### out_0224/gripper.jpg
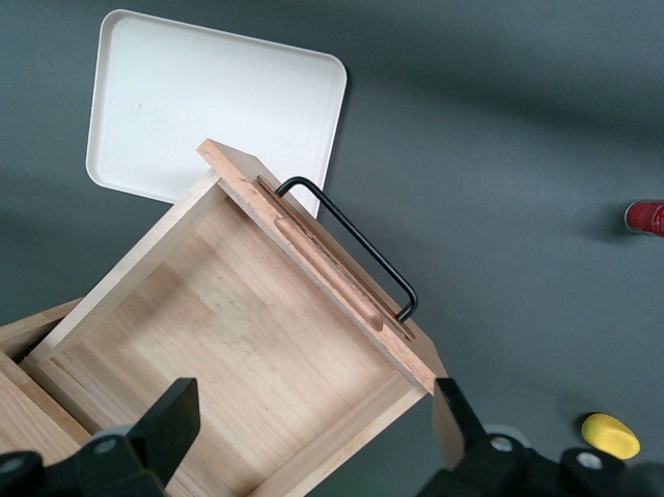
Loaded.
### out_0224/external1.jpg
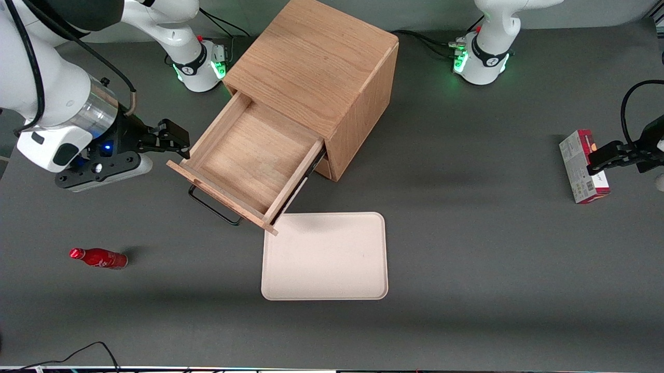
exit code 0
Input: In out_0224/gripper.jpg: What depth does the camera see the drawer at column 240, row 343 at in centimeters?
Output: 44.5 centimeters.
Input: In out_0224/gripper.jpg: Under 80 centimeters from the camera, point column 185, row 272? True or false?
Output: True.
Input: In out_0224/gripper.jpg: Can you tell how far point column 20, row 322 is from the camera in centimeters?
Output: 38.0 centimeters.
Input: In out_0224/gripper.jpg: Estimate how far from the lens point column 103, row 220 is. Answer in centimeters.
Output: 65.8 centimeters.
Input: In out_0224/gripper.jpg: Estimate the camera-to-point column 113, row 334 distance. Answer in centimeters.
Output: 45.1 centimeters.
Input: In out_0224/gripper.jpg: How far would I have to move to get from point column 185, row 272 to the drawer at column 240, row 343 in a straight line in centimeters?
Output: 9.9 centimeters.
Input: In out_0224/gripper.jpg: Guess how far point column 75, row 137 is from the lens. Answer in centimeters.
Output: 63.7 centimeters.
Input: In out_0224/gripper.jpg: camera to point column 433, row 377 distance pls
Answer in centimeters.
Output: 33.3 centimeters.
